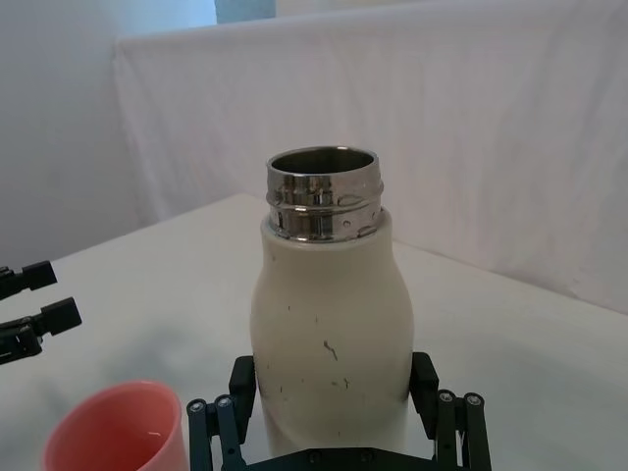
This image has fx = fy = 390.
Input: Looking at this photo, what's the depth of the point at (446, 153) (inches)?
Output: 18.0in
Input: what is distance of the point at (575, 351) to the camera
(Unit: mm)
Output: 354mm
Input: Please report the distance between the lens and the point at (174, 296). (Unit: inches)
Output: 18.4in
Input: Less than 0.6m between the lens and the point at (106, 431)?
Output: Yes
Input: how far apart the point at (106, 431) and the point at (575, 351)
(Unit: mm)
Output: 387mm
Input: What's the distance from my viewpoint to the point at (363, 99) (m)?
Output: 0.501m
